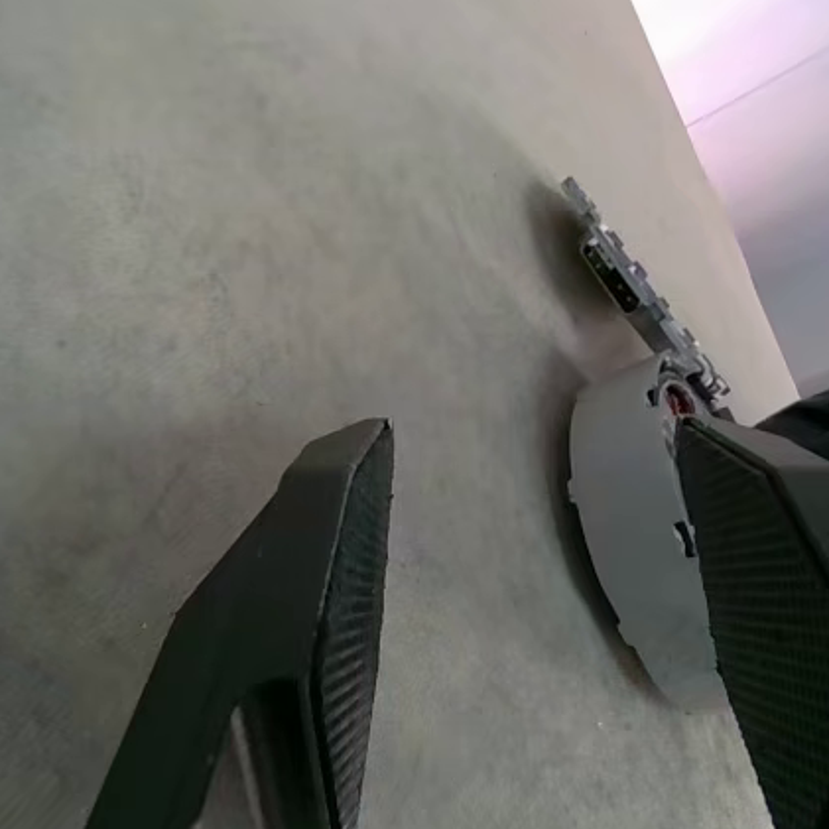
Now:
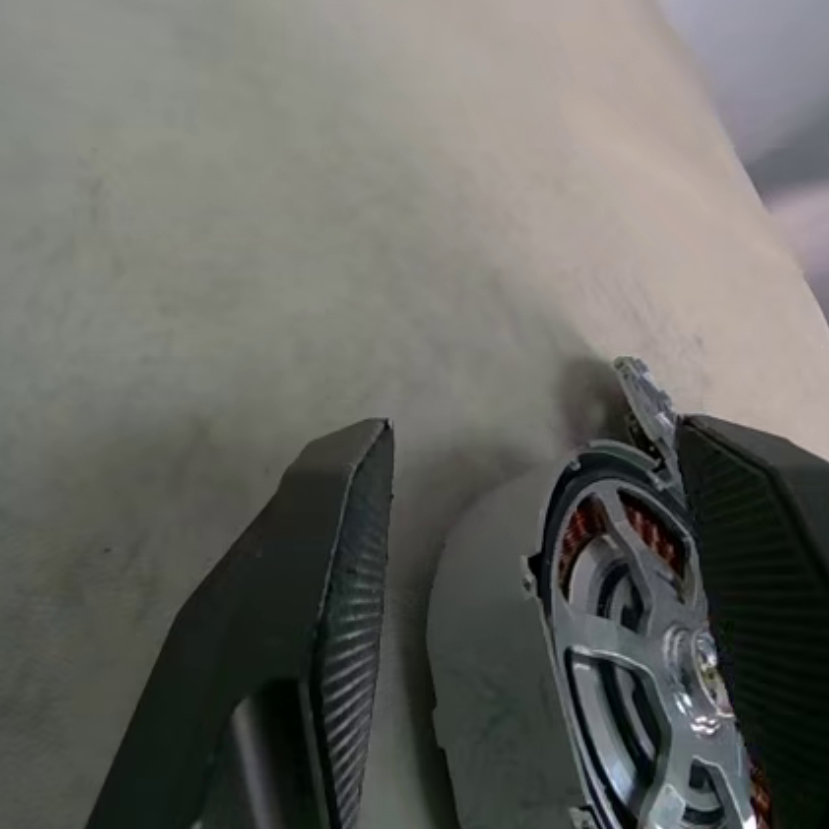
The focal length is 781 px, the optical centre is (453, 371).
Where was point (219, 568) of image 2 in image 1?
on the gripper
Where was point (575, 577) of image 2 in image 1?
moved
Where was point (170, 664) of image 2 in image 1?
on the gripper
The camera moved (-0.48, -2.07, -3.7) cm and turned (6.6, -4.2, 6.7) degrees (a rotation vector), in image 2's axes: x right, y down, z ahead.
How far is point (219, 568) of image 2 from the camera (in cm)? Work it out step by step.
Match in image 1: it moves with the camera, so can't triangulate
Estimated depth ≈ 7.0 cm
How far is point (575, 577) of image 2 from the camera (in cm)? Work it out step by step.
Match in image 1: it moved, so can't triangulate
Estimated depth ≈ 13.4 cm
